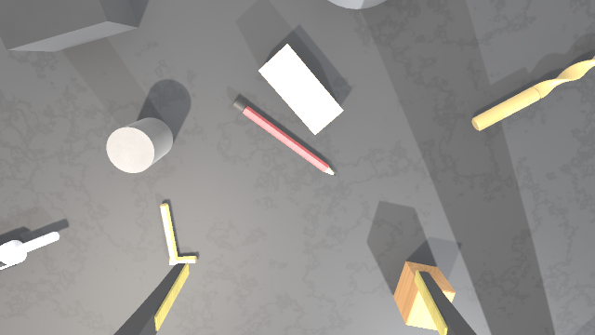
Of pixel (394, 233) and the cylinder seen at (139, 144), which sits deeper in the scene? pixel (394, 233)
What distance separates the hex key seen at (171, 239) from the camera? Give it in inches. 12.8
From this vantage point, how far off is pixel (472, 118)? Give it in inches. 12.1
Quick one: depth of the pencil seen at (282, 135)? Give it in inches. 11.8
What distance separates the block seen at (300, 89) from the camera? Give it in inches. 10.9
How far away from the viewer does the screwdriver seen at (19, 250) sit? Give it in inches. 12.4
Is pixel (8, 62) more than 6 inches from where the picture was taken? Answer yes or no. Yes.
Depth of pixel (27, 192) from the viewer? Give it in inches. 12.5
